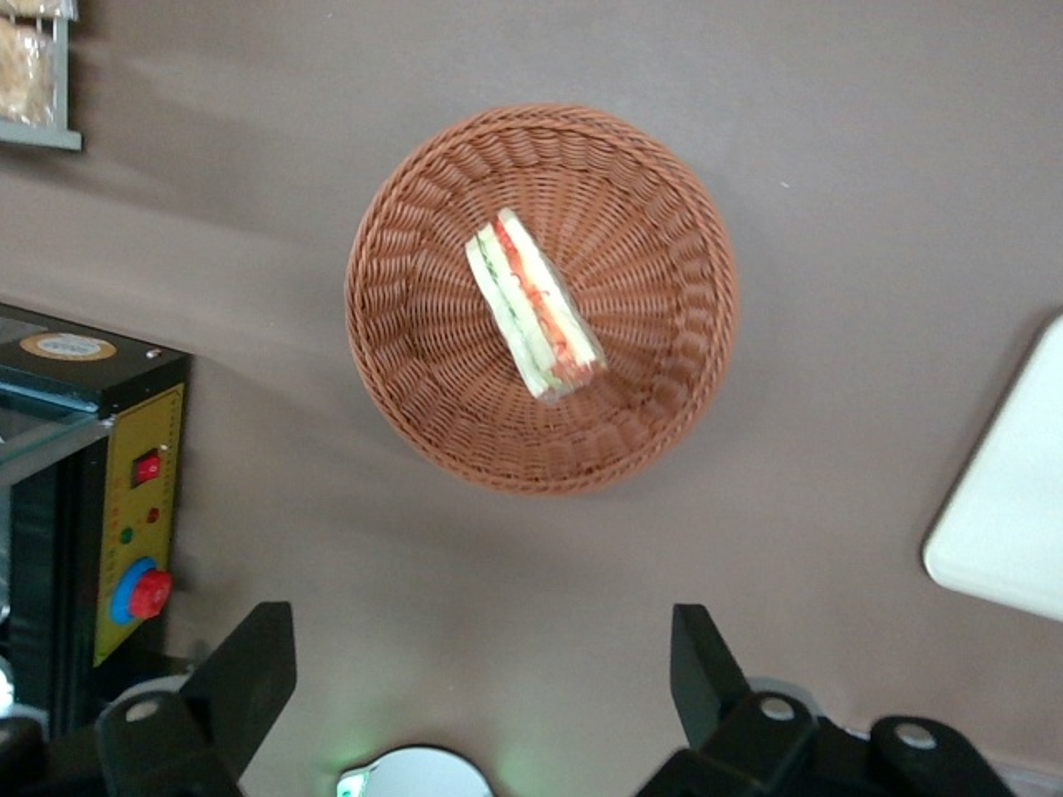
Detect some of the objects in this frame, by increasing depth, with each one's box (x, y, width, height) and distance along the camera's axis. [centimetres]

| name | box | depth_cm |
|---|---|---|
| wrapped sandwich | [465, 209, 141, 194] | 42.2 |
| gray metal rack | [0, 18, 83, 133] | 47.3 |
| brown wicker basket | [345, 105, 392, 388] | 50.2 |
| white tray | [923, 315, 140, 306] | 57.7 |

